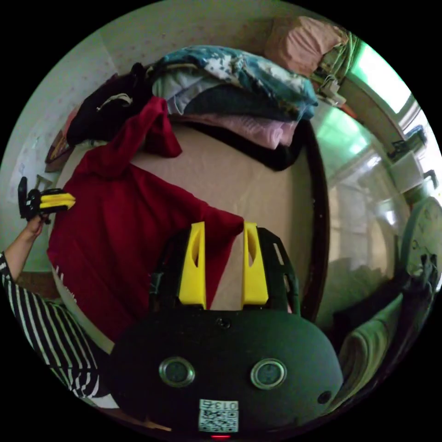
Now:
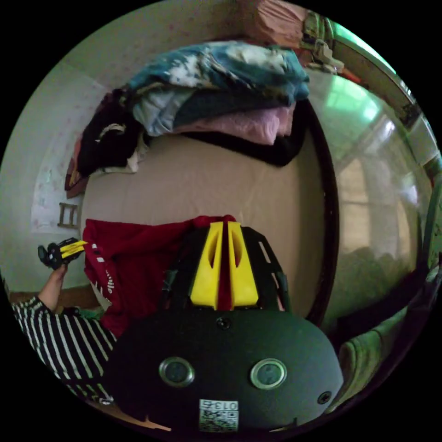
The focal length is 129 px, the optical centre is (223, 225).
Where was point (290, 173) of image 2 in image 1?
[285, 178]
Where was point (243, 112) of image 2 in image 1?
[253, 116]
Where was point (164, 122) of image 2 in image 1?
[178, 103]
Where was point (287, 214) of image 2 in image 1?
[279, 213]
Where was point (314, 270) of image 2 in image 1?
[302, 271]
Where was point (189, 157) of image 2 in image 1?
[188, 145]
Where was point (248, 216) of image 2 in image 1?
[243, 209]
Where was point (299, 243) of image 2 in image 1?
[289, 243]
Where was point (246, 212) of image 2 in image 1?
[241, 205]
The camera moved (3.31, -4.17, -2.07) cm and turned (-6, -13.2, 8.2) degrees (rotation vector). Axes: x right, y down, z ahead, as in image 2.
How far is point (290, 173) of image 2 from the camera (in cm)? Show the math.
Match in image 1: (285, 178)
Lens distortion: too large to triangulate
Depth ≈ 21.2 cm
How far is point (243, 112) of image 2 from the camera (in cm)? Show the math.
Match in image 1: (253, 116)
Lens distortion: too large to triangulate
Depth ≈ 19.1 cm
